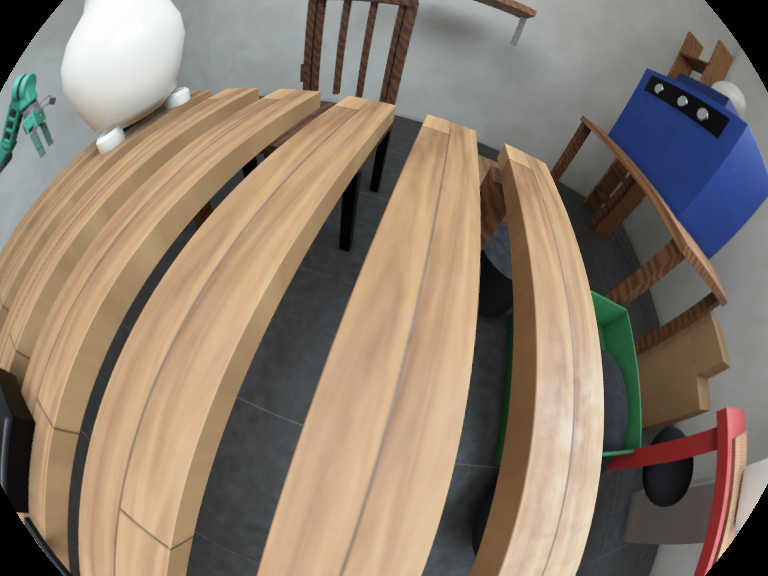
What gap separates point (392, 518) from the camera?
0.483ft

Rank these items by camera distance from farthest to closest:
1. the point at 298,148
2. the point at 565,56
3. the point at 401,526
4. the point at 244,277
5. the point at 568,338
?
the point at 565,56
the point at 298,148
the point at 568,338
the point at 244,277
the point at 401,526

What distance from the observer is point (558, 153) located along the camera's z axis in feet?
6.373

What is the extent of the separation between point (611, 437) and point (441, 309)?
96.1cm

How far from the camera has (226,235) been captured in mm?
256

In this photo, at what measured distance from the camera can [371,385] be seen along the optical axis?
205 millimetres

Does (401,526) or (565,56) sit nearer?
(401,526)

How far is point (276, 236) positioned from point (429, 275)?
0.568 feet

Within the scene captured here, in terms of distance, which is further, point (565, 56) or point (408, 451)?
point (565, 56)

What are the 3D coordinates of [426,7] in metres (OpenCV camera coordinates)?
(0.346, -2.286, 1.200)

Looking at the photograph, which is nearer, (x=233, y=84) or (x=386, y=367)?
(x=386, y=367)

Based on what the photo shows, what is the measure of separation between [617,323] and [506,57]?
85.58 inches

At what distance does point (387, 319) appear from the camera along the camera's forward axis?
0.239 metres

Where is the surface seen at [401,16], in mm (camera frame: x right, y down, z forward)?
(71, -1099, 636)

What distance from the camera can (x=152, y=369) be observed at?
16.6 cm

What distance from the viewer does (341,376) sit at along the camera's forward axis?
204 mm

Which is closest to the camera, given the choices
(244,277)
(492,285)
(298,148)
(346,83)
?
(244,277)

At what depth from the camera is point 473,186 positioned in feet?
1.268

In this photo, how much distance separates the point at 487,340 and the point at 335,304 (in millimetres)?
670

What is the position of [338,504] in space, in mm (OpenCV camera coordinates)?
(-35, 166, 148)

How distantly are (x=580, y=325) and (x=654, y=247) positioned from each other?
2.930 meters

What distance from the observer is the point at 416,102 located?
2.010 metres

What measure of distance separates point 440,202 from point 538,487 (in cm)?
36.7
